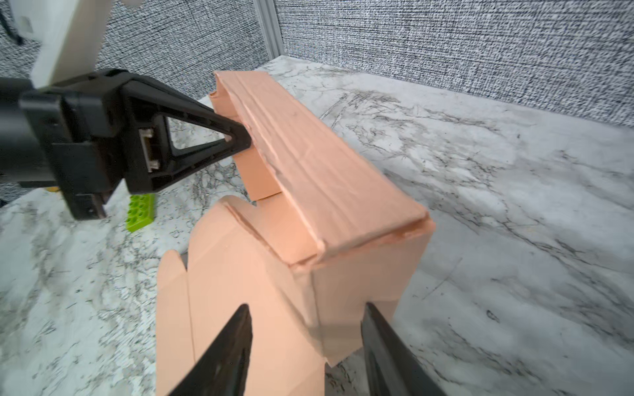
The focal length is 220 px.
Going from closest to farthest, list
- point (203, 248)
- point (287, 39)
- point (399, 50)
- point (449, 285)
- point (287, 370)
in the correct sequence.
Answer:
point (287, 370)
point (449, 285)
point (203, 248)
point (399, 50)
point (287, 39)

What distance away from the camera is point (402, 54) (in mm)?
438

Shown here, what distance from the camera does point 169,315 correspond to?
0.215 meters

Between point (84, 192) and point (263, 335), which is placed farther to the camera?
point (263, 335)

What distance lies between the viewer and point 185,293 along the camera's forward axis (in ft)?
0.746

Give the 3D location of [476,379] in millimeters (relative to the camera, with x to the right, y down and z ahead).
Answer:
(113, 119, 148)

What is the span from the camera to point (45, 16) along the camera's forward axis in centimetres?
11.0

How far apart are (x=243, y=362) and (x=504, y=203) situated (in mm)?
267

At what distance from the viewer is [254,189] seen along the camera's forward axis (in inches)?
7.74

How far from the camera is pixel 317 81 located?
1.622ft

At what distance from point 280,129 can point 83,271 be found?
0.345 meters

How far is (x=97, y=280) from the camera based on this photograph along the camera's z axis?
266 mm

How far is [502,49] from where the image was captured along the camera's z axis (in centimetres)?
32.7

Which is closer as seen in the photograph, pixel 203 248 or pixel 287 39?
pixel 203 248

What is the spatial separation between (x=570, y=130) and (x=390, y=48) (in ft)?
1.023

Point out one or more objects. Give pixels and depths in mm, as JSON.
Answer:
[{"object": "green toy brick", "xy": [140, 210], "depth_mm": 319}]

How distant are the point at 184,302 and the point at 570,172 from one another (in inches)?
16.23

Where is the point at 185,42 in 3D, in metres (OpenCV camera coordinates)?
(-0.310, -0.349, 0.562)
